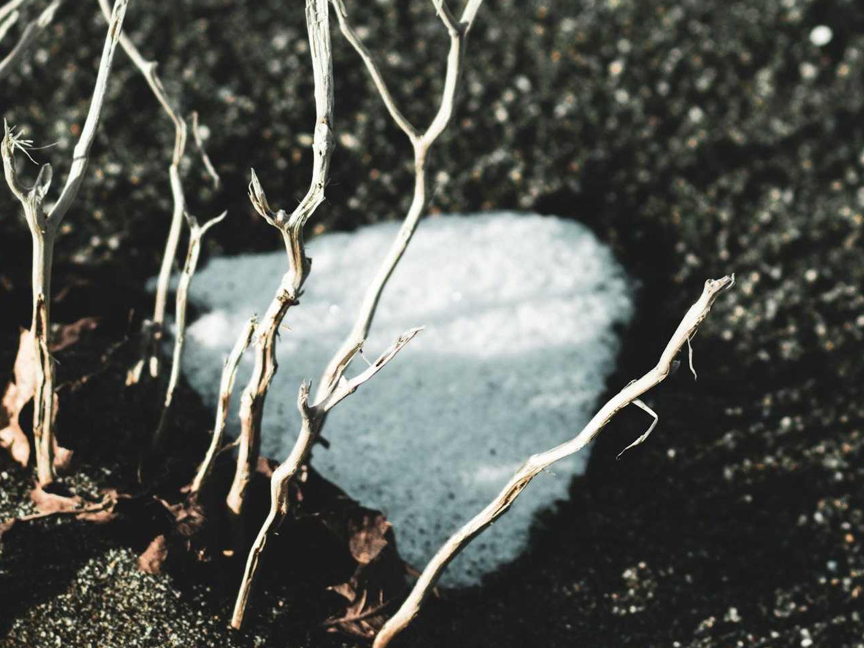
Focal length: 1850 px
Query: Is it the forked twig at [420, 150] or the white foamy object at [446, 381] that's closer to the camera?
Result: Of the white foamy object at [446, 381] and the forked twig at [420, 150], the one nearer the lens is the forked twig.
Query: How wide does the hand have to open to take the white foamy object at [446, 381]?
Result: In reality, the white foamy object at [446, 381] is 38 millimeters wide.
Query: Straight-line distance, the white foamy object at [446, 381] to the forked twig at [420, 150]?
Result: The Euclidean distance from the white foamy object at [446, 381] to the forked twig at [420, 150] measures 53 millimeters.
